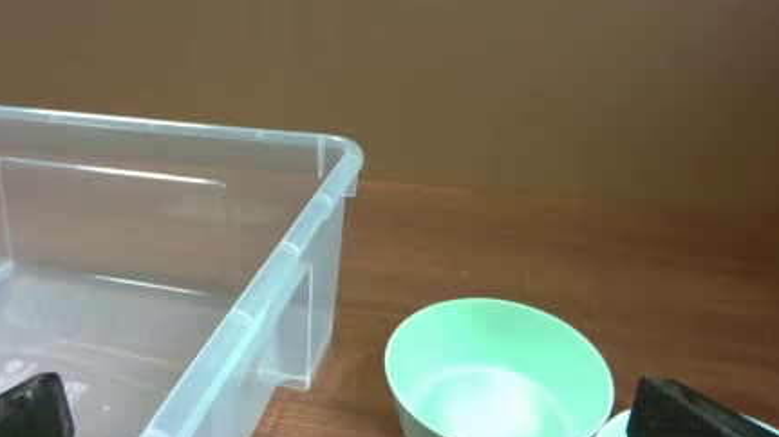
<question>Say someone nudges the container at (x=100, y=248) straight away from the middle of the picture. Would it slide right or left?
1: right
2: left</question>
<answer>2</answer>
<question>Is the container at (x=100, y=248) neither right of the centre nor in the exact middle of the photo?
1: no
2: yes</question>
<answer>2</answer>
